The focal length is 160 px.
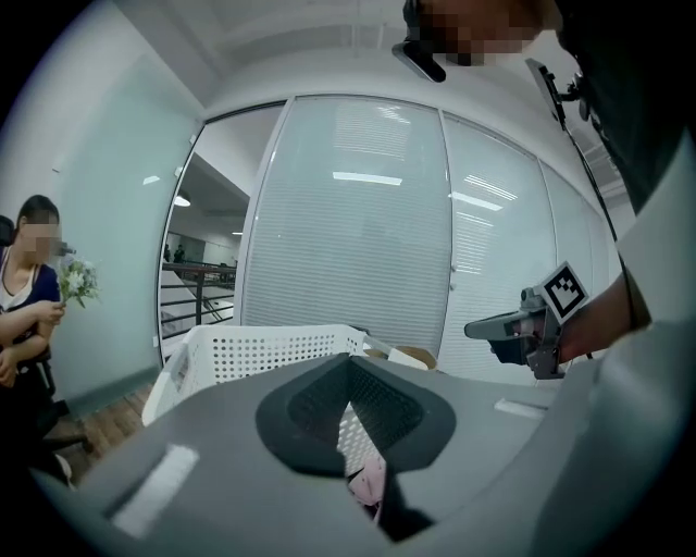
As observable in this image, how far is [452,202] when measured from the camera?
80.6cm

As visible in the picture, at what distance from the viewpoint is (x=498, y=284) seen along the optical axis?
2.558 feet

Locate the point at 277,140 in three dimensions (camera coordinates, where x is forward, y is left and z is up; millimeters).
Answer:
(849, 445, 885)

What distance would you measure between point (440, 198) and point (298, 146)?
0.916m

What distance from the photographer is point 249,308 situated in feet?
2.702

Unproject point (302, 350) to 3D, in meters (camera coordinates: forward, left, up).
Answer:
(0.372, 0.105, -0.183)

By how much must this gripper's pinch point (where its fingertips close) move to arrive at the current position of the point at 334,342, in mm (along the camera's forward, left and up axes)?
(310, 39, -124)

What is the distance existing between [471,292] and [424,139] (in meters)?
0.999

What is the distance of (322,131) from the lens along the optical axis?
2.776 ft

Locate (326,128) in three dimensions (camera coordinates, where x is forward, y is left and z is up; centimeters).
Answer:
(84.6, 12.4, 94.9)

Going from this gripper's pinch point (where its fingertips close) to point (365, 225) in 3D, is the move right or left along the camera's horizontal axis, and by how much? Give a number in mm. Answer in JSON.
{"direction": "right", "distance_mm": 94}

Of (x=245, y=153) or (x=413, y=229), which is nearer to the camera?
(x=413, y=229)

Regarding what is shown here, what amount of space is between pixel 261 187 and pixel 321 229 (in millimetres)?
457

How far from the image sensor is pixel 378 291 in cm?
81.0

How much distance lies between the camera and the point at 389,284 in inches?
31.87

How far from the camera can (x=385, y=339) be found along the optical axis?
31.52 inches

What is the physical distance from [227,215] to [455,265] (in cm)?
521.7

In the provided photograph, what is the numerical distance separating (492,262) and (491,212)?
0.324 meters

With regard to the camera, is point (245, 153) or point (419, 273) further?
point (245, 153)

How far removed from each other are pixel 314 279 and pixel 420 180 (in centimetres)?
81.7

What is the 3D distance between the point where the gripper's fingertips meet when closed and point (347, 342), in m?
0.322

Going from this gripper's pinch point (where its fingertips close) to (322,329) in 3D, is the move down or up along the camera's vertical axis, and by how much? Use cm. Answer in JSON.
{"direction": "down", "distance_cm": 8.1}

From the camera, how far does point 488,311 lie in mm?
774

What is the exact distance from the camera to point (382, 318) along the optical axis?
805 millimetres
